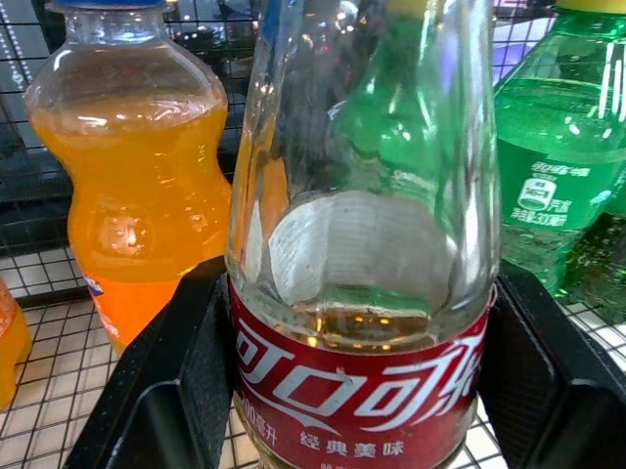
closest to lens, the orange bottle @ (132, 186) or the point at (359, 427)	the point at (359, 427)
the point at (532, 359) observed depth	6.1 cm
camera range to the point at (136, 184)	11.9 cm
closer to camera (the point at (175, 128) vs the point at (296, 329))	the point at (296, 329)
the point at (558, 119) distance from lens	15.2 cm
